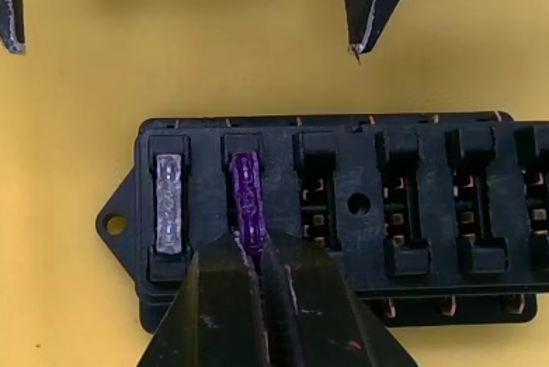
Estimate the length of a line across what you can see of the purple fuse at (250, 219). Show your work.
Actual size ≈ 2.2 cm
Opposite edges: (243, 152), (255, 260)
Size in pixels = sqrt((255 - 243)^2 + (260 - 152)^2) = 109 px
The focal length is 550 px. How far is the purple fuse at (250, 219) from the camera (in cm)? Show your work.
Distance = focal length * actual size / size in pixels = 550 * 2.2 / 109 = 11.1 cm
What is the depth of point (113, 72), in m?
0.138
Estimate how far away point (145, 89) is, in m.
0.138
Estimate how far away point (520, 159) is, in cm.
11.4
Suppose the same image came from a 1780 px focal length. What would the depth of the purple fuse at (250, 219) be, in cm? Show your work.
Distance = focal length * actual size / size in pixels = 1780 * 2.2 / 109 = 35.9 cm
